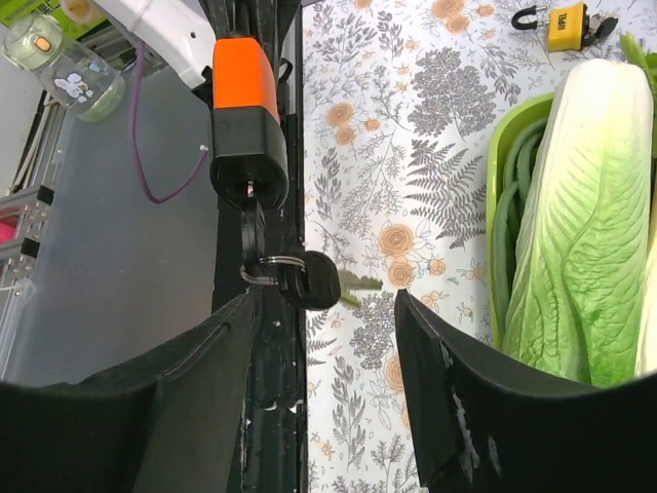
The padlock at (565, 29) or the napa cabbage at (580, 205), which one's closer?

the napa cabbage

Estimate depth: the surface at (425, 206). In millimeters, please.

465mm

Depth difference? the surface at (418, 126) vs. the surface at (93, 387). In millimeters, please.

444mm

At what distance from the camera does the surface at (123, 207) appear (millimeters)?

663mm

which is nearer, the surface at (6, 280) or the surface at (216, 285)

the surface at (216, 285)

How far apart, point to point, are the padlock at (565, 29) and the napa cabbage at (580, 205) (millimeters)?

307mm

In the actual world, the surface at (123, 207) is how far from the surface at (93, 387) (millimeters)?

675mm

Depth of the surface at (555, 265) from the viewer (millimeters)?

263mm

